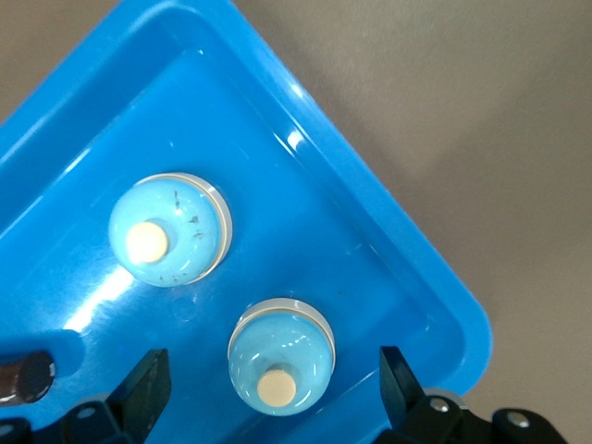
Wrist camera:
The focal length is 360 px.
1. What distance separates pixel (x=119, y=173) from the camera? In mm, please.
208 mm
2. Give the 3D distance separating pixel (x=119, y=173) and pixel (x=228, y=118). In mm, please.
72 mm
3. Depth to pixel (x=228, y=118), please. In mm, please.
201 mm
